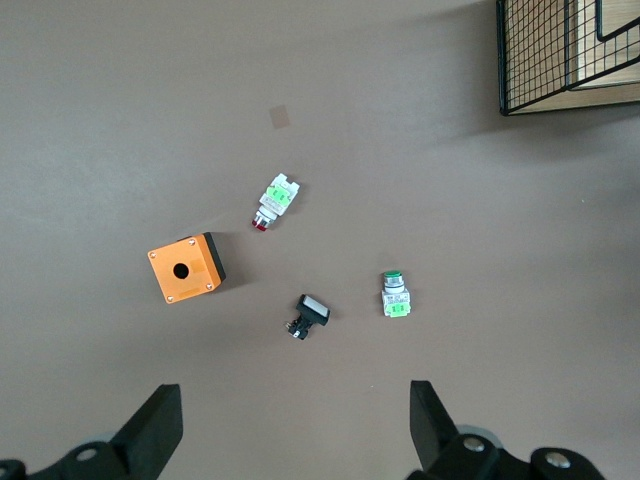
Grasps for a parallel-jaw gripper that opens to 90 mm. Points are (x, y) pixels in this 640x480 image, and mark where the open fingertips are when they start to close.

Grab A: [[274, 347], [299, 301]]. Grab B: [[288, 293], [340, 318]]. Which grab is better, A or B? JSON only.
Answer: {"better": "B", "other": "finger_hits_object"}

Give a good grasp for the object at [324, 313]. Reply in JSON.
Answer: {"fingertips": [[289, 306], [330, 323]]}

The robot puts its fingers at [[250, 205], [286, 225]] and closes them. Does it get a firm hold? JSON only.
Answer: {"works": true}

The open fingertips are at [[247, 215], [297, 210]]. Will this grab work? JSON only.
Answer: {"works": true}

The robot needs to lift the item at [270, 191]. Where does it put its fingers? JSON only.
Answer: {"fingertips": [[258, 192], [291, 214]]}

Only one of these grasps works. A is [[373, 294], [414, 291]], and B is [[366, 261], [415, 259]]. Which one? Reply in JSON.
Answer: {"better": "A", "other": "misses"}

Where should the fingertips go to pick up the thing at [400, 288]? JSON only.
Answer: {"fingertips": [[375, 293], [413, 289]]}

